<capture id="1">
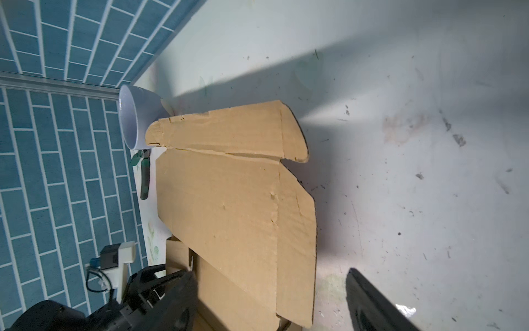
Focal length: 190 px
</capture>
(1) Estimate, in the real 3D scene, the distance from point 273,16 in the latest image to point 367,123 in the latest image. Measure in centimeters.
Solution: 16.0 cm
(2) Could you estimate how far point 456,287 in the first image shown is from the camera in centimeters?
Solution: 14.1 cm
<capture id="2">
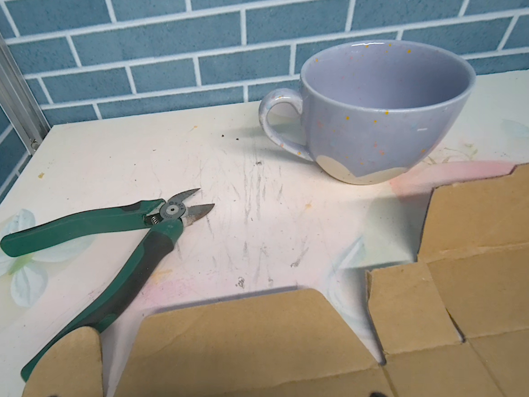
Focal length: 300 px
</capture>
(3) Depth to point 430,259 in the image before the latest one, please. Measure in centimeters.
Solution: 15.0 cm
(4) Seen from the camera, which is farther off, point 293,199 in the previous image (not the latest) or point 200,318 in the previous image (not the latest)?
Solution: Point 200,318 in the previous image (not the latest)
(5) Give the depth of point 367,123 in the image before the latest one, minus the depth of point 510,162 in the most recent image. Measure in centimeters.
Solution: -14.6 cm
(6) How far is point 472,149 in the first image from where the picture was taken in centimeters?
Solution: 12.8 cm
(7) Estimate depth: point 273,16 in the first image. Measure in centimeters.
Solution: 21.6 cm
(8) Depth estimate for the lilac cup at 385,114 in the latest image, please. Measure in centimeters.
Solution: 22.4 cm
